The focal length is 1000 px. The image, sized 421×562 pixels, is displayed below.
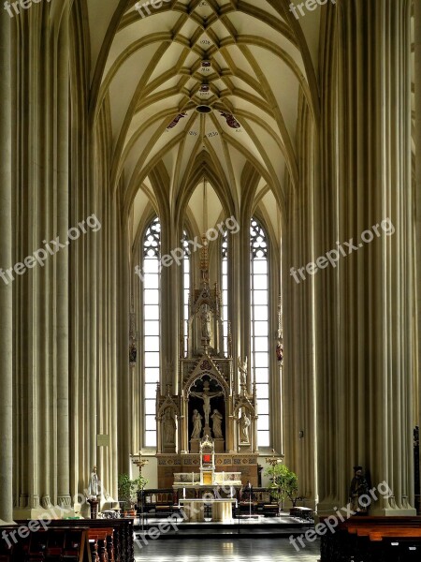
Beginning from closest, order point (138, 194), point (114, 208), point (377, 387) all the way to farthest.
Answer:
1. point (377, 387)
2. point (114, 208)
3. point (138, 194)

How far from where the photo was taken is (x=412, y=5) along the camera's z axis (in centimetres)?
2378

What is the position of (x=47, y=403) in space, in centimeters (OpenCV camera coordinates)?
(-383, 286, 2353)

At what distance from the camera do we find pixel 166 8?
33.0 m

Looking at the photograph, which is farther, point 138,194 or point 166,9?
point 138,194

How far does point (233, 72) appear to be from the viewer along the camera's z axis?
123 ft

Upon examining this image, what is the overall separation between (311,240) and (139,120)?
847 centimetres

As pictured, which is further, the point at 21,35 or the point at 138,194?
the point at 138,194

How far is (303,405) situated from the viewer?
38031mm

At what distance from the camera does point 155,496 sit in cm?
4147

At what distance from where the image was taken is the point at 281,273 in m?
43.7

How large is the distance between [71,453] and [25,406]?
659 centimetres

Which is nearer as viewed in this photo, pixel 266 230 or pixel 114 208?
pixel 114 208

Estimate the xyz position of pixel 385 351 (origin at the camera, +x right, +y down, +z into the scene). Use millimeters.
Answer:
(3951, 1591, 22594)

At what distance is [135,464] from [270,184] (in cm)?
1303

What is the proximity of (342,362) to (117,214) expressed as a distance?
719 inches

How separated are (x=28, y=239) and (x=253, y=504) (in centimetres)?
2019

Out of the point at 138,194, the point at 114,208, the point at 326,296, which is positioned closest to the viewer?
the point at 326,296

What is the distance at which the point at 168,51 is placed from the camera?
36.2m

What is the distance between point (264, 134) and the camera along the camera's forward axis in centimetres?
4097

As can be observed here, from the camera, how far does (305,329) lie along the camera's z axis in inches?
1506

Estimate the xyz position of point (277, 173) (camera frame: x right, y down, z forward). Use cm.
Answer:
(275, -440, 4119)

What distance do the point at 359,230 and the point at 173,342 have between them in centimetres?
2232
